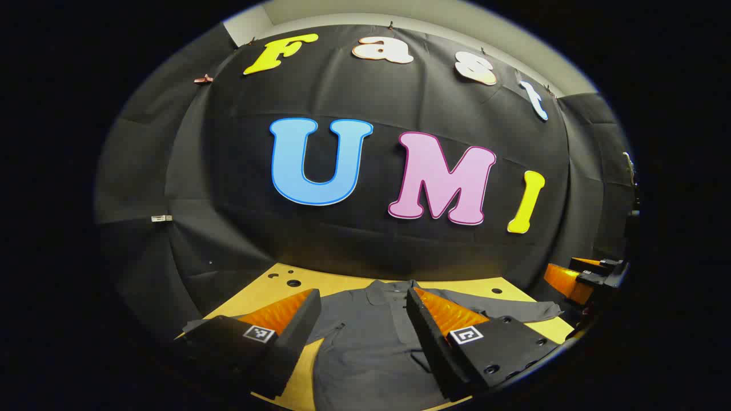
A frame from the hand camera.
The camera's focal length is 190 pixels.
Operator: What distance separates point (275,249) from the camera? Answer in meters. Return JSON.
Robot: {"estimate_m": 0.680}
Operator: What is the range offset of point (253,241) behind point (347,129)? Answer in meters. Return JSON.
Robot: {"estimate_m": 0.145}
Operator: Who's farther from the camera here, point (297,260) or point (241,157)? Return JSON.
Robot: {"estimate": "point (297,260)"}
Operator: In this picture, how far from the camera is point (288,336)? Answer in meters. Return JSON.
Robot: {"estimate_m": 0.073}
